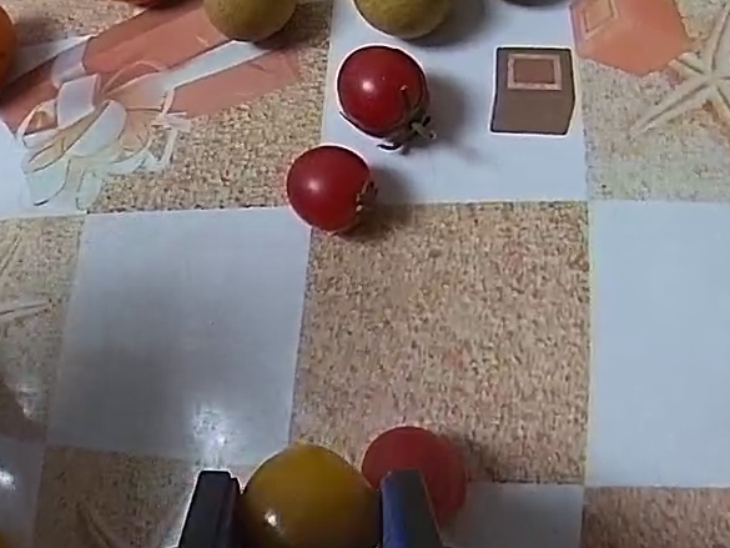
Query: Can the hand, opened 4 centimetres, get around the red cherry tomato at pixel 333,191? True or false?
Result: True.
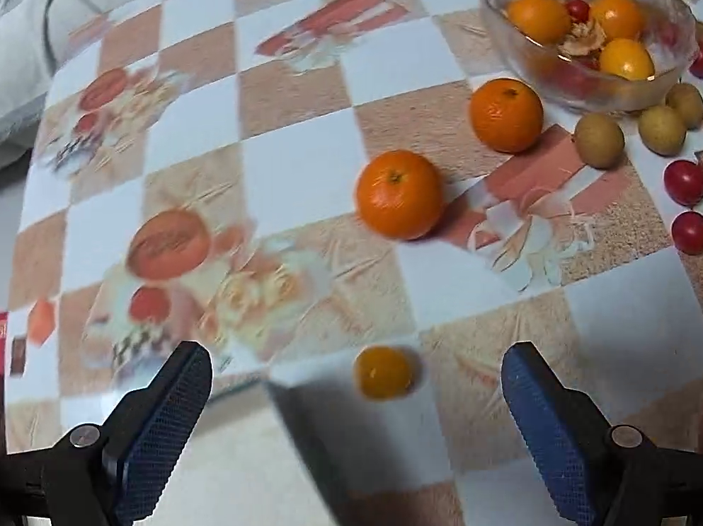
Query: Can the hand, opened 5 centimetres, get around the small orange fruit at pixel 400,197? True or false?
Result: True.
